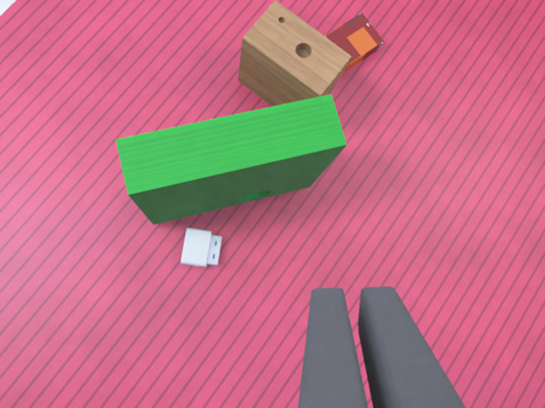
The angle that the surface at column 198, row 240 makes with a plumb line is 90 degrees.
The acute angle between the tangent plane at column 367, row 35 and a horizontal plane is 0 degrees.
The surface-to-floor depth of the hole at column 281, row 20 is 0.004 m.
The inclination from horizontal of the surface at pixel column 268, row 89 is 90 degrees.
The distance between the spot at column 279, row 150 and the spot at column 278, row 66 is 0.100 m.
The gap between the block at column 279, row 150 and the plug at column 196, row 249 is 0.011 m.
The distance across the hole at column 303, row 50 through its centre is 0.013 m.
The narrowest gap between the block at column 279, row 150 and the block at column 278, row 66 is 0.020 m.
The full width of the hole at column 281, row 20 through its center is 0.005 m.
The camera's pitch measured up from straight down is 13 degrees.
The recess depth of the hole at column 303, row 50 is 0.010 m.
